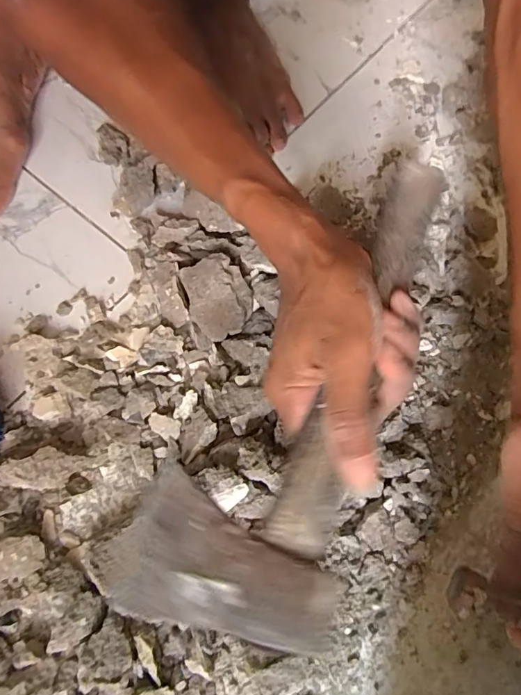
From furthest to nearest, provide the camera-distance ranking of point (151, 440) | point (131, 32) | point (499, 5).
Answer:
1. point (151, 440)
2. point (131, 32)
3. point (499, 5)

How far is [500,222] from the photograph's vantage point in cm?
42.0

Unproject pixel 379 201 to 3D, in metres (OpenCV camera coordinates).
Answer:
(0.106, -0.130, 0.422)

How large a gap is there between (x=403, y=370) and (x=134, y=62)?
0.228 m

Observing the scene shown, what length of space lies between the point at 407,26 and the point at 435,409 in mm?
403

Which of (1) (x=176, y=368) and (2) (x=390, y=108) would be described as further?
(2) (x=390, y=108)

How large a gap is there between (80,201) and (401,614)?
0.407 m

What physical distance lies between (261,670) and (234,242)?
303 mm

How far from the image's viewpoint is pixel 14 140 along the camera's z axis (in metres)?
0.403

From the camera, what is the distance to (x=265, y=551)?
0.219 metres

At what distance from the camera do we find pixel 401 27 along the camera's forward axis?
19.32 inches

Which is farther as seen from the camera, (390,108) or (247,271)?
(390,108)

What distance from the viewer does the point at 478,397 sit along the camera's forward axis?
36.2 centimetres

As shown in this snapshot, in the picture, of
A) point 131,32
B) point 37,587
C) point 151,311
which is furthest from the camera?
point 151,311

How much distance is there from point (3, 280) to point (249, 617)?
0.324 metres

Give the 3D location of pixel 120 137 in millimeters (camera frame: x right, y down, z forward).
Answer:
(-125, -188, 425)

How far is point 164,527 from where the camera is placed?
0.229 metres

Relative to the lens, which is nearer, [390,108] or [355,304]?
[355,304]

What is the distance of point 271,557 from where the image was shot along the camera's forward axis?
21.7 cm

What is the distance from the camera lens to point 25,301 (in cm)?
38.4

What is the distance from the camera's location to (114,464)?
344 mm

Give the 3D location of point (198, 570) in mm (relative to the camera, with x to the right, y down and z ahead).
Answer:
(-29, 103, 219)

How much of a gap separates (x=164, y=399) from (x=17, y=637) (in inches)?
6.92
